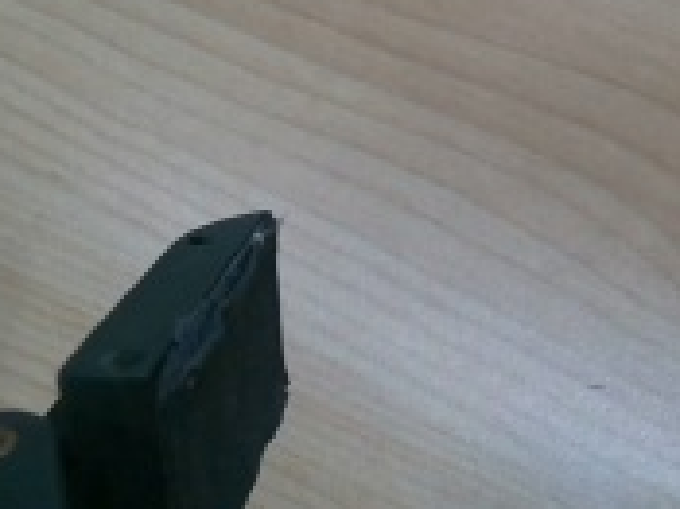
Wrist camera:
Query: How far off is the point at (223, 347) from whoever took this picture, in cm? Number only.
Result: 8.1
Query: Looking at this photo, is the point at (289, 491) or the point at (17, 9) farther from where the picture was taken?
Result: point at (17, 9)
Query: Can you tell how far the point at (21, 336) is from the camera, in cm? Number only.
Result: 17.8
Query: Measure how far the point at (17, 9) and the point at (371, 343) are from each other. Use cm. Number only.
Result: 13.2
